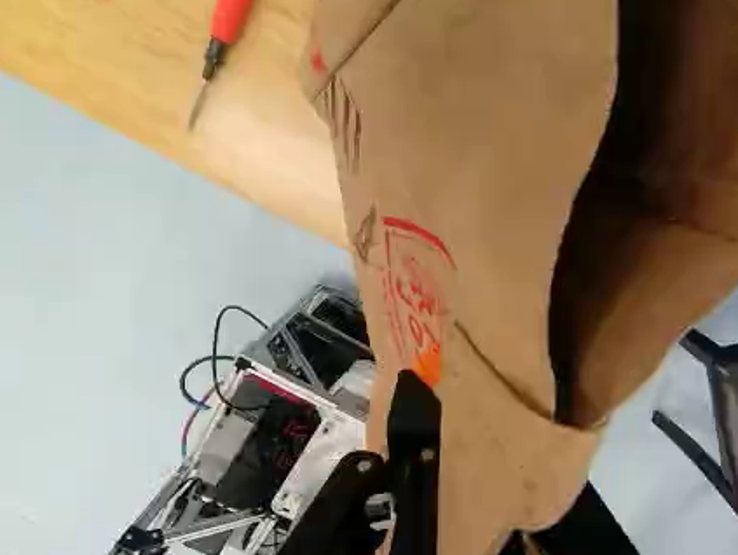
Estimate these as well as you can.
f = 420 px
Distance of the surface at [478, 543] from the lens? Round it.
8 centimetres

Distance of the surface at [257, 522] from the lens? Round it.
85 centimetres

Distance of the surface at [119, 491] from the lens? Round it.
158 centimetres

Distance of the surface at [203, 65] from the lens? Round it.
49 centimetres

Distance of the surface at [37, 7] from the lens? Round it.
51 centimetres

